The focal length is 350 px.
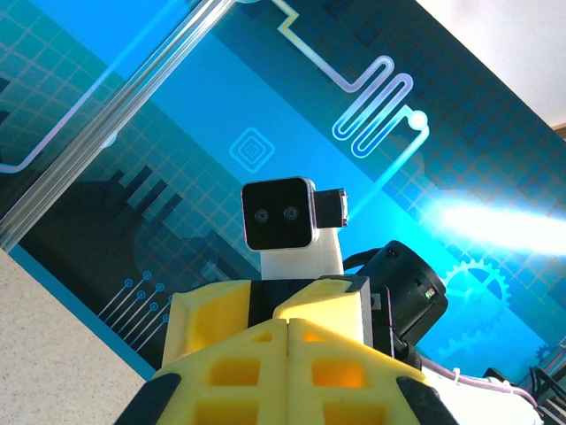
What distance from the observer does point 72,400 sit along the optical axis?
0.509m

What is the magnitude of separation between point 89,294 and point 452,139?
2.727 feet

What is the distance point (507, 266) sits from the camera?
721 millimetres

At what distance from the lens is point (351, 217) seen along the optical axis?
0.720m

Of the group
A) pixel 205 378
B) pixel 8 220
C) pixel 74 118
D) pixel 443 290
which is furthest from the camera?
pixel 8 220

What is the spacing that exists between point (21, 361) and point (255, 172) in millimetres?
496

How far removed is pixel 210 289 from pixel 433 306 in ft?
0.593

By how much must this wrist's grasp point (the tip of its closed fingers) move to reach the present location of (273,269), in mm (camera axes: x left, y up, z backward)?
(7, -1, -117)

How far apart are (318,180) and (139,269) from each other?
0.422m

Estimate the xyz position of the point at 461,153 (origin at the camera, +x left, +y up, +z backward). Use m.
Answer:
(-0.373, 0.122, -0.716)

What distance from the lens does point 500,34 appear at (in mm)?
859

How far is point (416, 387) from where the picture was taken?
2.35 inches

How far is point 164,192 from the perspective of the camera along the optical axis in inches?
28.47

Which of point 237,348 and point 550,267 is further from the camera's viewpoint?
point 550,267

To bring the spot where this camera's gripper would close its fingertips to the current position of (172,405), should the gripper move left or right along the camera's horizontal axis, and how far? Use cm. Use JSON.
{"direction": "left", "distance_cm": 1.9}

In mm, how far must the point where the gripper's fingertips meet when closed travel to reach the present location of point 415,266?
186

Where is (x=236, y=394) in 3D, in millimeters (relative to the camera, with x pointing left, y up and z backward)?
(8, -31, -58)

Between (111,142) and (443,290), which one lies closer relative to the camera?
(443,290)

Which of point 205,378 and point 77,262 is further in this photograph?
point 77,262

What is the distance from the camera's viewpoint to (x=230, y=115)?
719 millimetres

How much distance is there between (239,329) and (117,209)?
0.660m

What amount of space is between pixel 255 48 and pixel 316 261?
0.637 m

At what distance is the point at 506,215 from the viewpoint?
2.358 ft

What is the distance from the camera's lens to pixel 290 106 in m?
0.717

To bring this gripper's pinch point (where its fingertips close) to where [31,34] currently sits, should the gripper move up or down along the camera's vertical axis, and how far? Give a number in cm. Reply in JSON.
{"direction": "up", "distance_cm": 27.5}

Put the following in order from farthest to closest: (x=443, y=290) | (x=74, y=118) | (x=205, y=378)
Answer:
(x=74, y=118), (x=443, y=290), (x=205, y=378)

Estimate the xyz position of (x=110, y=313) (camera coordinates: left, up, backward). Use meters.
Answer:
(0.365, -0.216, -0.725)
